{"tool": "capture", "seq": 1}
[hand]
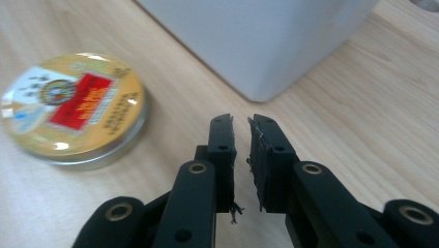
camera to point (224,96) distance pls It's 170 mm away.
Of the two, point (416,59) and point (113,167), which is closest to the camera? Looks like point (113,167).
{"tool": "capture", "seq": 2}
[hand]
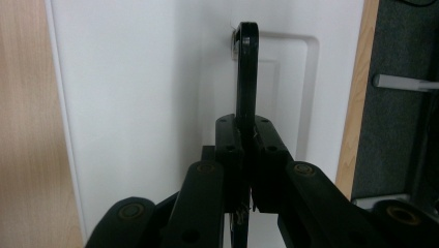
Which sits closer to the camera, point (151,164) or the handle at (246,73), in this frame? The handle at (246,73) is nearer the lens.
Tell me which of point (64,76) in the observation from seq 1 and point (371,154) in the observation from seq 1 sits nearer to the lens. Point (64,76) in the observation from seq 1 is the nearer one.
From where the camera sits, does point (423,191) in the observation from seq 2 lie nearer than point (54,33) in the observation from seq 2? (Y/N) N
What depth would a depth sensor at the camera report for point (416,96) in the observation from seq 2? Looks like 1327 mm.
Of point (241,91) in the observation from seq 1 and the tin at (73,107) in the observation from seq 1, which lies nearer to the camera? That's the tin at (73,107) in the observation from seq 1.
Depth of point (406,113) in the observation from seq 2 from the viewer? Looks like 1327 mm.
